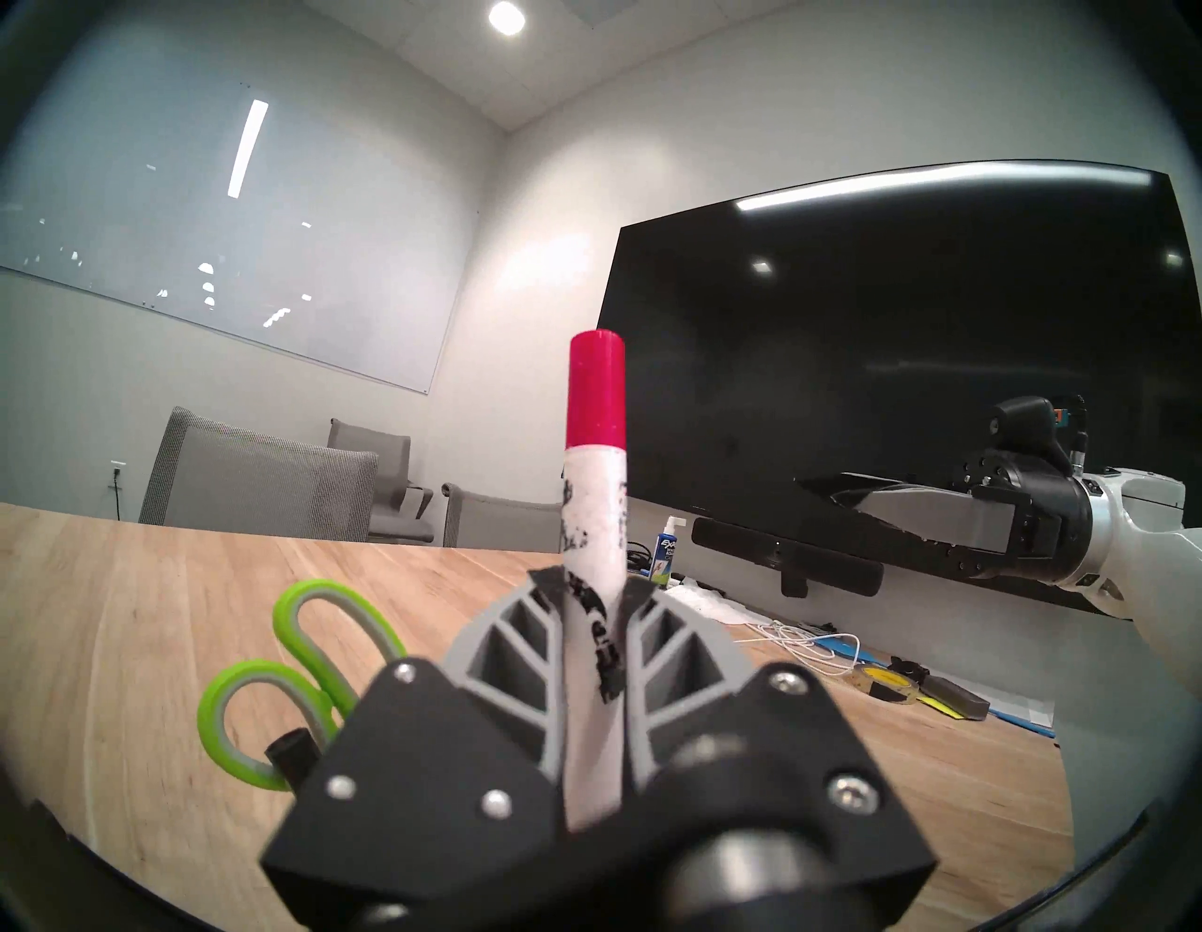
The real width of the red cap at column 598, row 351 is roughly 15 mm.
